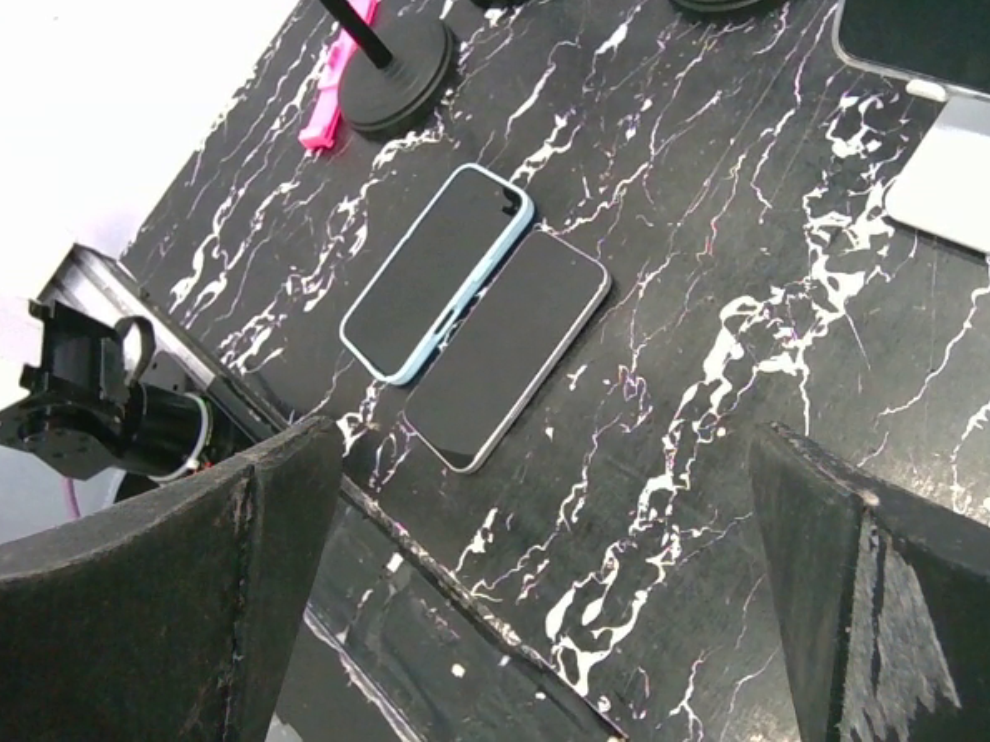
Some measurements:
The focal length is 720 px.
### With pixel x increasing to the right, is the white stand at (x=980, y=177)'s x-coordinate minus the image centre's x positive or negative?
positive

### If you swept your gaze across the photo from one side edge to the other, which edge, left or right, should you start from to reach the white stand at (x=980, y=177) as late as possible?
left

